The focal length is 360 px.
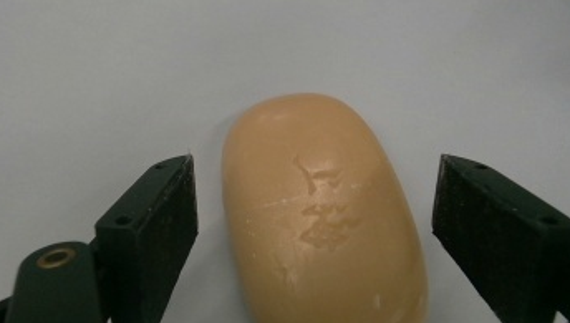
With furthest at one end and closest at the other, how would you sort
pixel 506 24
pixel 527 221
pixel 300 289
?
1. pixel 506 24
2. pixel 300 289
3. pixel 527 221

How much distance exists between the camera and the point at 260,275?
0.10m

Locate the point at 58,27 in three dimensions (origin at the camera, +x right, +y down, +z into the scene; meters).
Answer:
(-0.108, -0.064, 0.167)

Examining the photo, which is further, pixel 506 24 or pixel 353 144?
pixel 506 24

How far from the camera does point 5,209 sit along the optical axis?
128mm

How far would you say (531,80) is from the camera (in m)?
0.16

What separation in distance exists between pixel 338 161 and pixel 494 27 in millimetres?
124

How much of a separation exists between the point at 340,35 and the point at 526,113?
0.286ft

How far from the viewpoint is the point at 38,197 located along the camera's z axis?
0.429ft

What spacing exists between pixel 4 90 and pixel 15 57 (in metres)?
0.02

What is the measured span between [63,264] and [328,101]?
0.307 ft

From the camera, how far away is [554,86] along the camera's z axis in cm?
16.1

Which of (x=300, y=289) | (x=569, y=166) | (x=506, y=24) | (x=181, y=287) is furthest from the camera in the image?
(x=506, y=24)

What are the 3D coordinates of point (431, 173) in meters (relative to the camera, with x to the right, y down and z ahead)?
(0.057, 0.004, 0.140)

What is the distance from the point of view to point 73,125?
145 mm

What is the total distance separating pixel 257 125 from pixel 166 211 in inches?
2.02

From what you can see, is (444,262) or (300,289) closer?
(300,289)

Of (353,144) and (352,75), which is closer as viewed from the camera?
(353,144)

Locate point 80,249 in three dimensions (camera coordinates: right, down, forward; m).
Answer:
(-0.039, 0.017, 0.067)

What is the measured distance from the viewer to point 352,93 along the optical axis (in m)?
0.15

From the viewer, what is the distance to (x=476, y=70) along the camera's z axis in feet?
0.54

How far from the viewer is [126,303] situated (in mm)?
69

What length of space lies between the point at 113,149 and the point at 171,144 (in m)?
0.02
